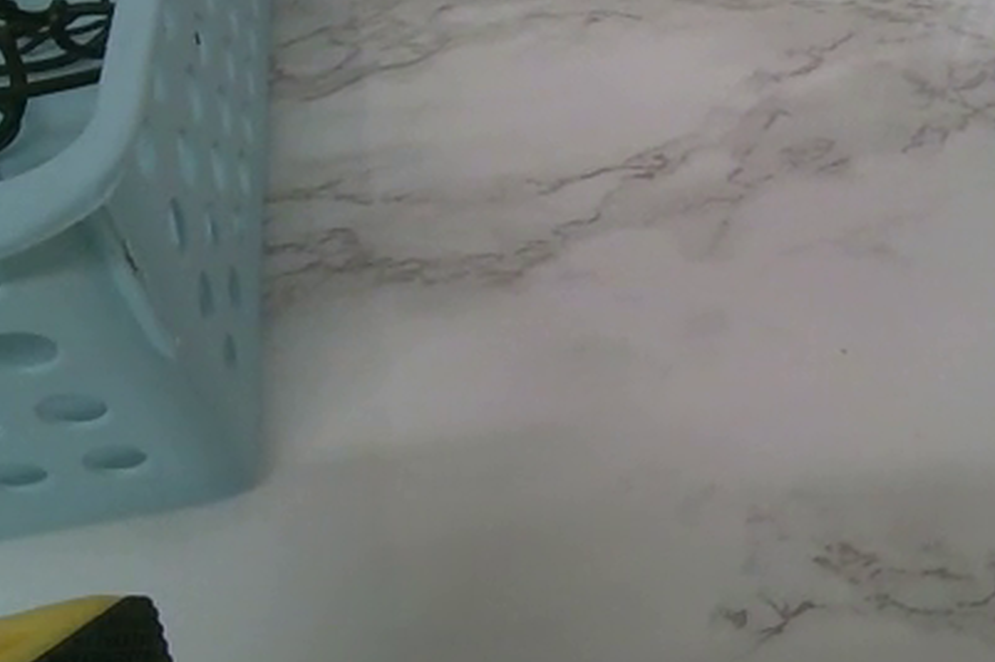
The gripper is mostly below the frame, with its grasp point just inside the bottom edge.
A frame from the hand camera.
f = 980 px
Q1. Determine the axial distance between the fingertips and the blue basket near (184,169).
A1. about 6.3 cm

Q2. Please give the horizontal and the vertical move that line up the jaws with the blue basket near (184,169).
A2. left by 6.5 cm, up by 2.5 cm

